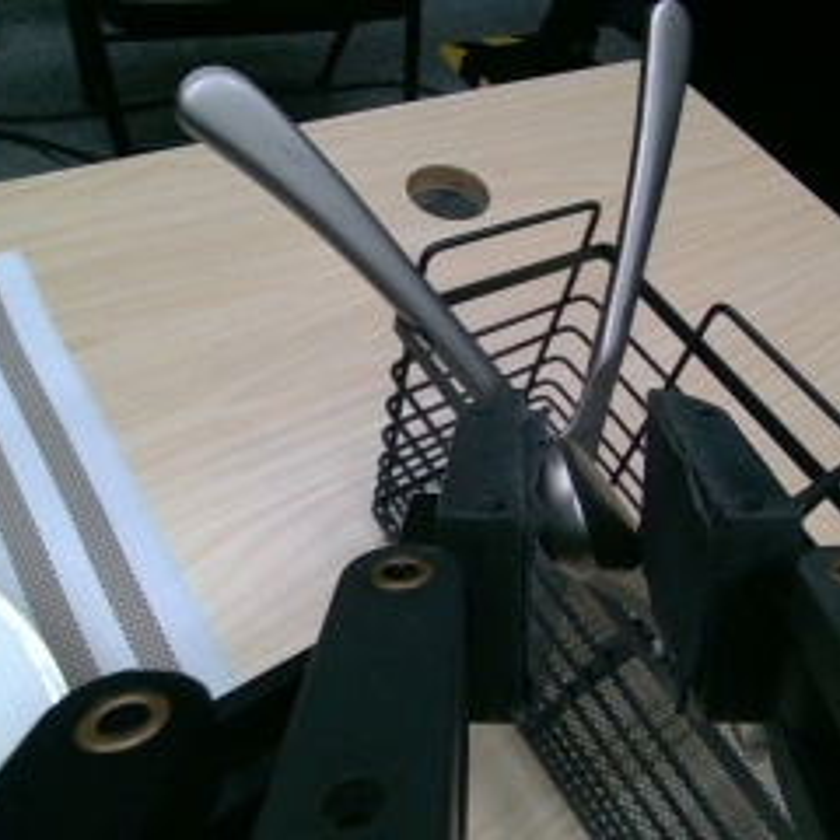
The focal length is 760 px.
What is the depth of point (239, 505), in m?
0.304
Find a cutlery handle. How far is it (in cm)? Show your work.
Pixel: (232, 117)
Opposite edges: (187, 77), (493, 360)
Span in pixels = √((493 - 187)² + (360 - 77)²) = 417 px
Actual span ≈ 10.0 cm
Depth = focal length · actual span / span in pixels = 760 · 10.0 / 417 = 18.2 cm
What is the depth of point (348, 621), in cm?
6.3
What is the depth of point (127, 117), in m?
1.342
